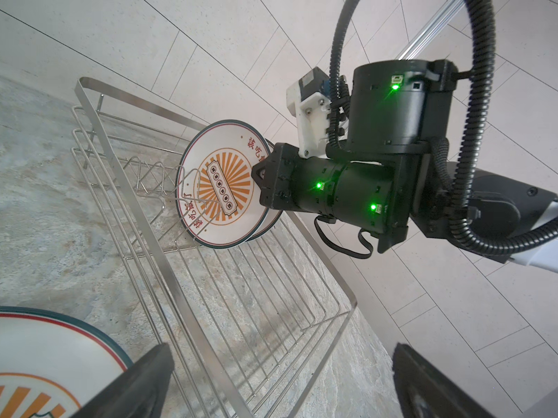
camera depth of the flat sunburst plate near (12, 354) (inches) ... 6.2
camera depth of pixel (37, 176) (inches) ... 11.2
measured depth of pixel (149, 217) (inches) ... 14.1
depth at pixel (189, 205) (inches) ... 14.5
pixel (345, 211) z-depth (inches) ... 8.5
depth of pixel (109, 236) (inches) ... 11.6
